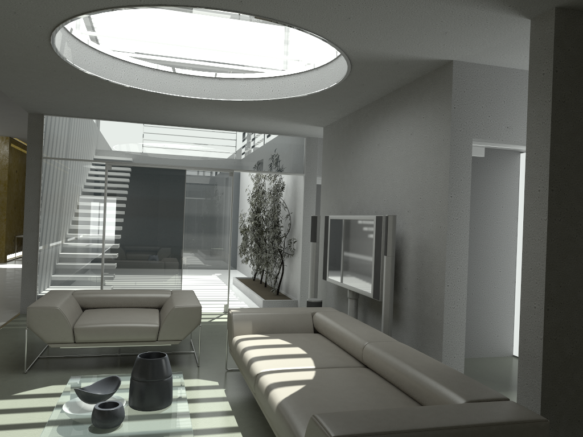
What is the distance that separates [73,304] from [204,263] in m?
2.67

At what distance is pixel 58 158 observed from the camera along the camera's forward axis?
22.4 feet

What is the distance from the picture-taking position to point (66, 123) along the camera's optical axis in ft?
22.7

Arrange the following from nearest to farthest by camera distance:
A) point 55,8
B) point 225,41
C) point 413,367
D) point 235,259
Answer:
point 413,367
point 55,8
point 225,41
point 235,259

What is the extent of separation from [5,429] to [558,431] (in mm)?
3388

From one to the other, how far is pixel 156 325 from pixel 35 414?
1.30m

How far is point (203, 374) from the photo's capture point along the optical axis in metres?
4.46

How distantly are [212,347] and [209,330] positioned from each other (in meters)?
0.86

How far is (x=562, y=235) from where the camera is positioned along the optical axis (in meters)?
2.98

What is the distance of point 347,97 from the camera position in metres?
5.26

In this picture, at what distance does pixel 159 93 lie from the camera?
5.36 m

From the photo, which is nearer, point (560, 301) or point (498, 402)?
point (498, 402)

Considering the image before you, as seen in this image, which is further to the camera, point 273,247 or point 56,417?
point 273,247

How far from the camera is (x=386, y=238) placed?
13.8 ft

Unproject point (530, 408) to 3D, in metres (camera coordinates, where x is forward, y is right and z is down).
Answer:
(3.03, 1.43, 1.14)

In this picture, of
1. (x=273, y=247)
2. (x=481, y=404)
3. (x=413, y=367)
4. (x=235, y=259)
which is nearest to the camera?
(x=481, y=404)

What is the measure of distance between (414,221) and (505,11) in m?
1.92

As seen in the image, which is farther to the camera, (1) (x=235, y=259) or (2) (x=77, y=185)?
(1) (x=235, y=259)

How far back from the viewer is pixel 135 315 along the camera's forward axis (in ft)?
15.8

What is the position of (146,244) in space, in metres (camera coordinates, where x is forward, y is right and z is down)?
(7.15, -2.05, 0.37)

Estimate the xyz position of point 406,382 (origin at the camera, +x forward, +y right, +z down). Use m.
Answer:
(2.84, 0.65, 0.92)

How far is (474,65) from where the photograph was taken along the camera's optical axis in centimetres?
402

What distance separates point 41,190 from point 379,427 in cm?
620
